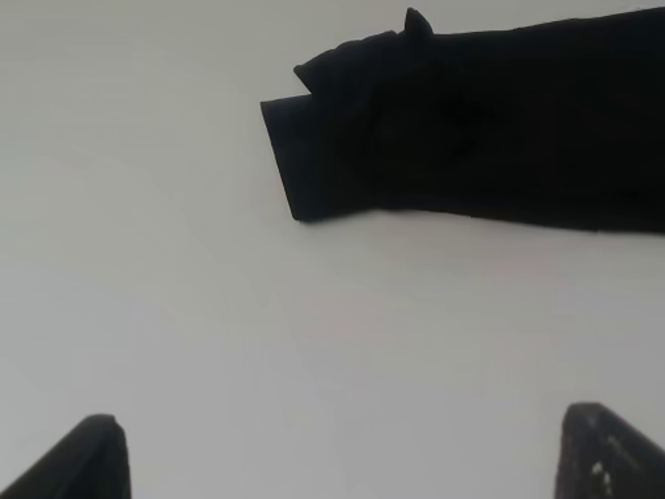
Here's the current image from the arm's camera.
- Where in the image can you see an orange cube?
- not in the image
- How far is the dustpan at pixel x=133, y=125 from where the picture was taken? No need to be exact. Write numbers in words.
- no dustpan in view
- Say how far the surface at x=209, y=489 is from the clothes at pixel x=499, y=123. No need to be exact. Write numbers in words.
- eleven inches
